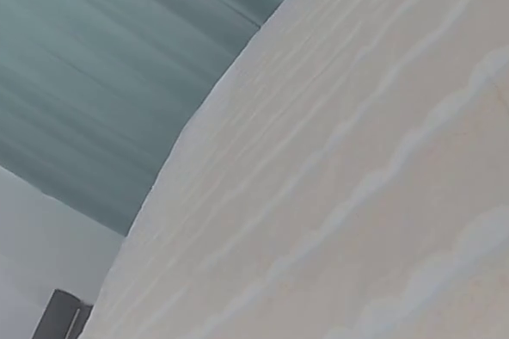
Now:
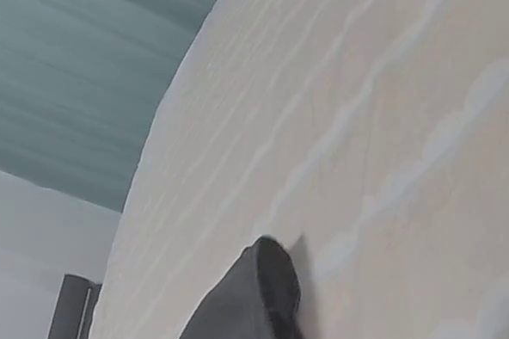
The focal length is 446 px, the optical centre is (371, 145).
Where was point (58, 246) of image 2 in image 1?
[52, 259]
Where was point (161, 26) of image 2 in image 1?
[200, 42]
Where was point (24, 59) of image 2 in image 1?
[50, 56]
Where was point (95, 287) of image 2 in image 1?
[84, 309]
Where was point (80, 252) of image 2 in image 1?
[74, 270]
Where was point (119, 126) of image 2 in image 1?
[137, 143]
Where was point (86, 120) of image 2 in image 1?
[104, 132]
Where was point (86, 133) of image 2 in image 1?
[102, 145]
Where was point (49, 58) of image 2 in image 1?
[76, 60]
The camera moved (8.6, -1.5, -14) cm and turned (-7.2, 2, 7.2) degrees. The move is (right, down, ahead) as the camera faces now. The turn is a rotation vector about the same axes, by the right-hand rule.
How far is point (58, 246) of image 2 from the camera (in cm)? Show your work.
Same point in image 1: (52, 259)
Lens distortion: too large to triangulate
Depth ≈ 217.3 cm
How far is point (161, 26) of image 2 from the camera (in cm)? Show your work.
Same point in image 1: (200, 42)
Lens distortion: too large to triangulate
Depth ≈ 170.5 cm
